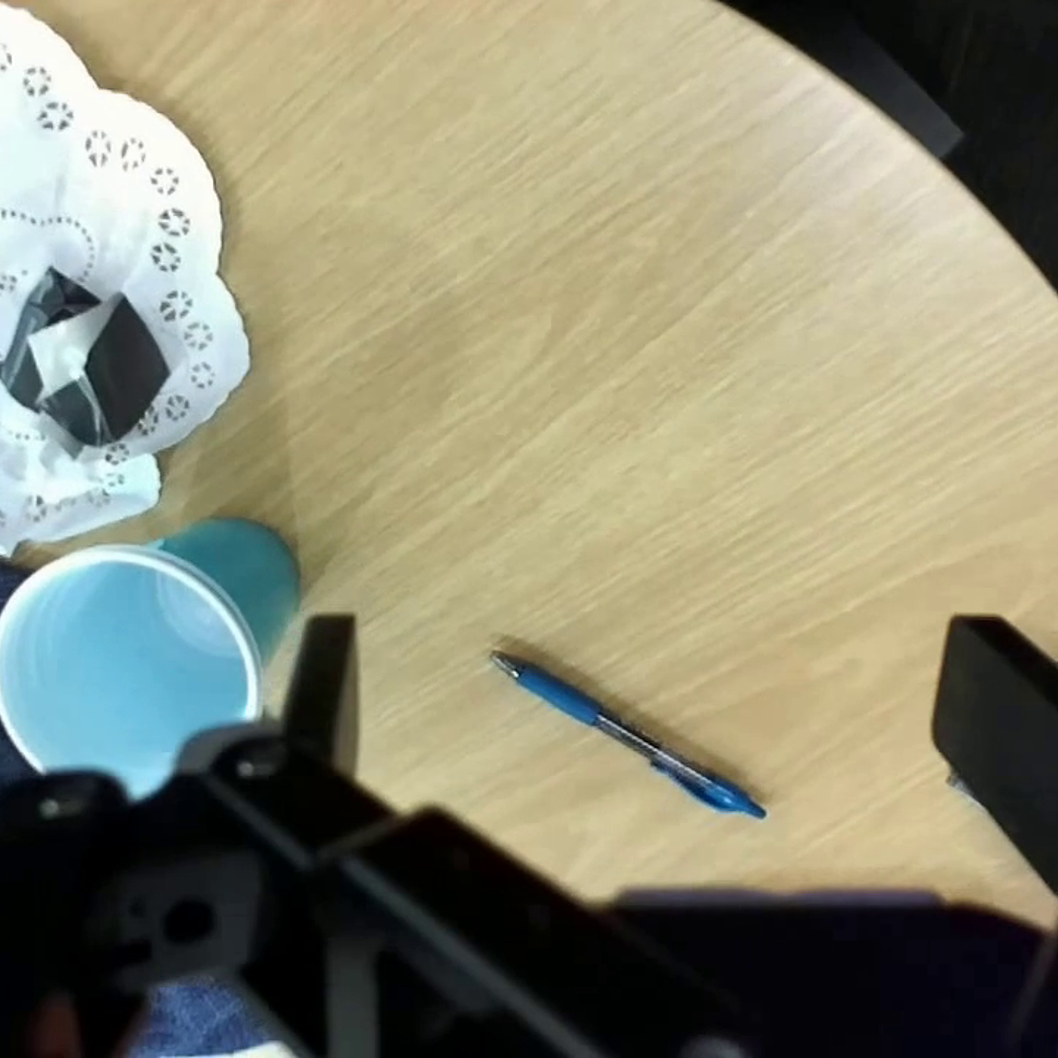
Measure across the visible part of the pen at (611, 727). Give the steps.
True size ≈ 14.1 cm
Endpoints: (491, 653), (759, 818)
Apparent size = √((759 − 491)² + (818 − 653)²) = 315 px
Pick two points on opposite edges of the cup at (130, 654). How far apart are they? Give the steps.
True size ≈ 13.7 cm
Endpoints: (14, 740), (283, 544)
Apparent size = √((283 − 14)² + (740 − 544)²) = 333 px
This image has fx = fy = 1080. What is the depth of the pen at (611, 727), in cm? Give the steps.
Depth = focal length × true size / apparent size = 1080 × 14.1 / 315 = 48.3 cm
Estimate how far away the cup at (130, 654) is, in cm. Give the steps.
Depth = focal length × true size / apparent size = 1080 × 13.7 / 333 = 44.4 cm
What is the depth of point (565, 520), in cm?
46.7
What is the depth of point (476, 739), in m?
0.497
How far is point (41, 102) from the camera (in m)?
0.438
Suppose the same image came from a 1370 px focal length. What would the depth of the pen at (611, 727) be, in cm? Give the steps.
Depth = focal length × true size / apparent size = 1370 × 14.1 / 315 = 61.3 cm
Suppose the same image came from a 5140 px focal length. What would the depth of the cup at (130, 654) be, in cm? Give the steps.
Depth = focal length × true size / apparent size = 5140 × 13.7 / 333 = 211.5 cm
